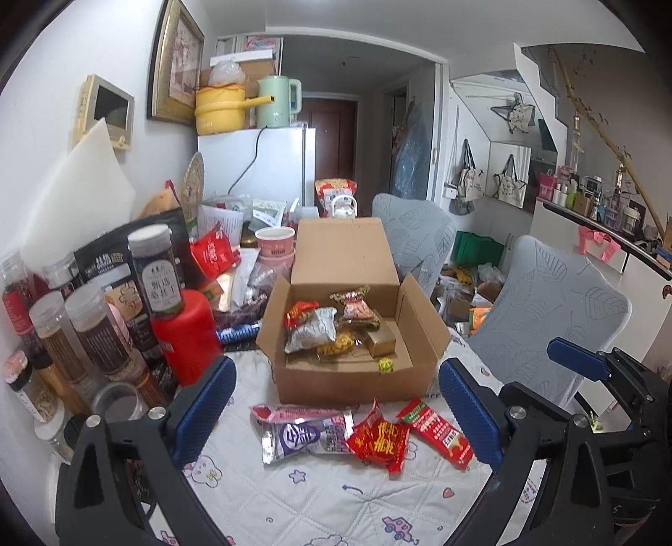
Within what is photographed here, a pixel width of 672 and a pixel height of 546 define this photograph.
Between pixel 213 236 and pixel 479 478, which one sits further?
pixel 213 236

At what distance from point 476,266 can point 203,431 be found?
2.384 metres

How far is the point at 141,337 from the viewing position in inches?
14.12

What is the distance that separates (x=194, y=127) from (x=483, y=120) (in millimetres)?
2222

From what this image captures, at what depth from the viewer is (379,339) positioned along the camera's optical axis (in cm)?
45.0

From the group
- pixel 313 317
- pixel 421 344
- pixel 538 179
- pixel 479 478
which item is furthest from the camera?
pixel 538 179

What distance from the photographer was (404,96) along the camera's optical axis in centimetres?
238.8

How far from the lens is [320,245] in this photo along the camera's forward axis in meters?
0.615

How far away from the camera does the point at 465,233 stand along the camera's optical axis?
208.2cm

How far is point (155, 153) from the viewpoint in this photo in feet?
2.004

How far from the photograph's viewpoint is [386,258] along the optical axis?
59.0 centimetres

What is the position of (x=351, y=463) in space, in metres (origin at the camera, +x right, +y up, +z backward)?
(0.022, -0.236, -0.281)

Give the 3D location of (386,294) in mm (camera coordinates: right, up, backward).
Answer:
(110, -22, -547)

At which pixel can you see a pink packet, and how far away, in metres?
(294, 413), 0.333 metres

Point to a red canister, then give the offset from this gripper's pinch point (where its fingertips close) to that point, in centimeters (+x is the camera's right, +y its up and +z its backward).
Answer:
(187, 336), offset (-20.5, -3.8, -18.2)

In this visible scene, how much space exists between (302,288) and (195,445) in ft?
1.541

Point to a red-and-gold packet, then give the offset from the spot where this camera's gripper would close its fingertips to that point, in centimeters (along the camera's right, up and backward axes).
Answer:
(378,441), offset (5.7, -16.8, -15.5)

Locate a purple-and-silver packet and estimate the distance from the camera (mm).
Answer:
[305,437], 281 mm

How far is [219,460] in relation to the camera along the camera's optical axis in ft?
0.867

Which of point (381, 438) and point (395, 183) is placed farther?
point (395, 183)

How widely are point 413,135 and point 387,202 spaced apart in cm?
147.6

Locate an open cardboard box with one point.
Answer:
(357, 384)

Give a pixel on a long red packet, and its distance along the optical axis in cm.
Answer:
[437,433], 30.1 cm
